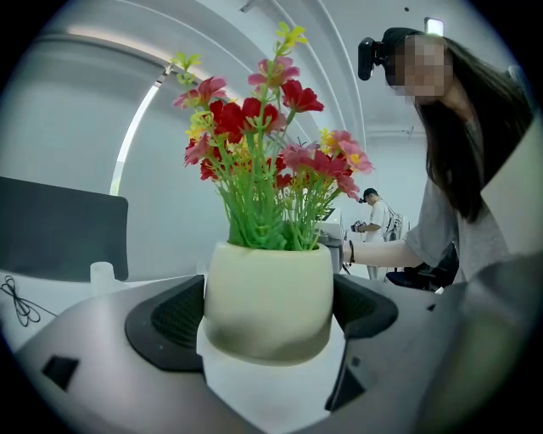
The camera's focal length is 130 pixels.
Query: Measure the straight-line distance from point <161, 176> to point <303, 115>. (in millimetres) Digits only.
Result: 1276
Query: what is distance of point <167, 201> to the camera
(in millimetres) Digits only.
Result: 572
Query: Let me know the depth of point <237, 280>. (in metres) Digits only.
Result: 0.065
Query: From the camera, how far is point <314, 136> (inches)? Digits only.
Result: 52.7
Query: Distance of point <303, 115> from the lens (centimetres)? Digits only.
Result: 104.1
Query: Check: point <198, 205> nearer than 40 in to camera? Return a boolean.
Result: true
